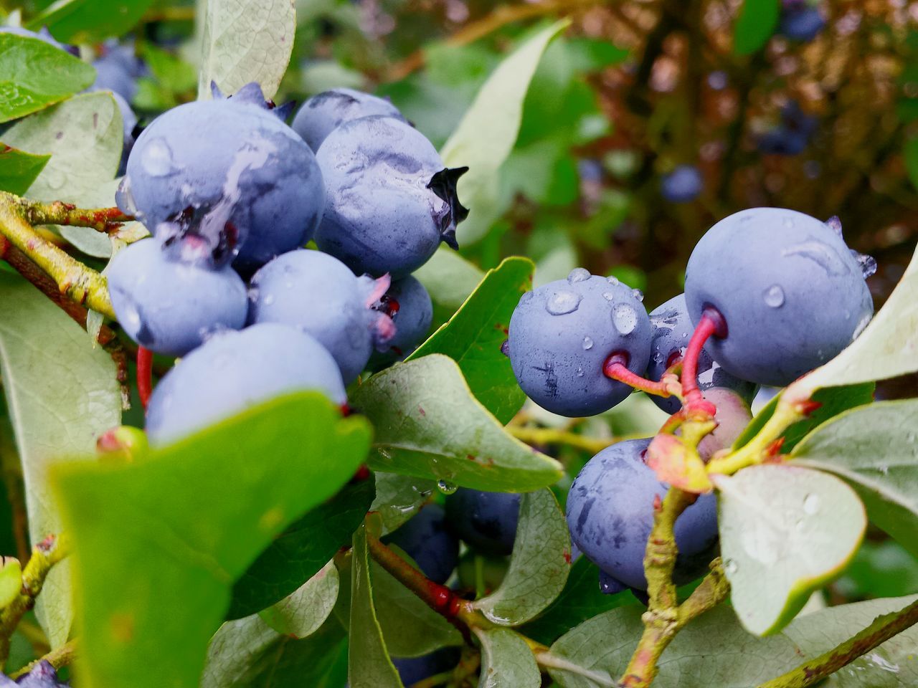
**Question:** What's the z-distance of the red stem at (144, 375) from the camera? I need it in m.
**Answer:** 0.093m

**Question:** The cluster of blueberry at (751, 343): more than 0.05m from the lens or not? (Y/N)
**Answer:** Y

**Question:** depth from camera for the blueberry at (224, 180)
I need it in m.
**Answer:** 0.089m

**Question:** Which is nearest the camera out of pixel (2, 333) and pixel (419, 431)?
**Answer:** pixel (419, 431)

